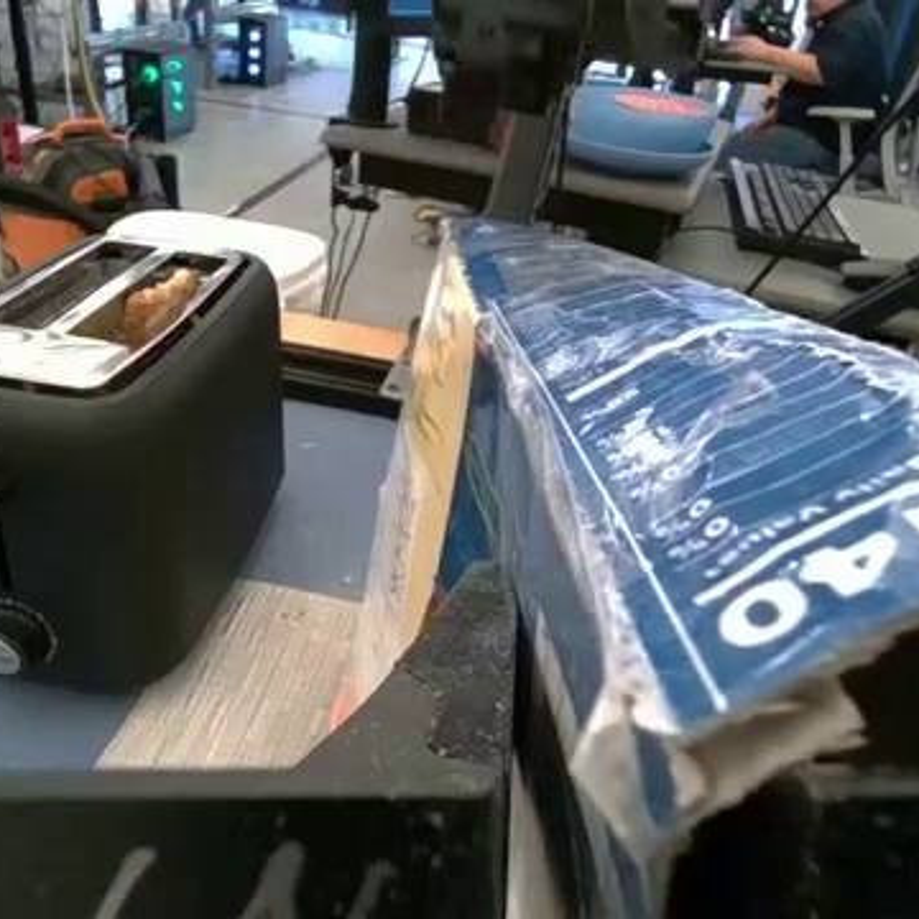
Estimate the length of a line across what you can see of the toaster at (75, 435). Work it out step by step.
True size ≈ 24.9 cm
Edge pixels: (75, 248), (75, 687)
Size in pixels = 687 − 248 = 439 px
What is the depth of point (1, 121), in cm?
345.7
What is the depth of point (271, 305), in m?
0.508
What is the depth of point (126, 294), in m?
0.441
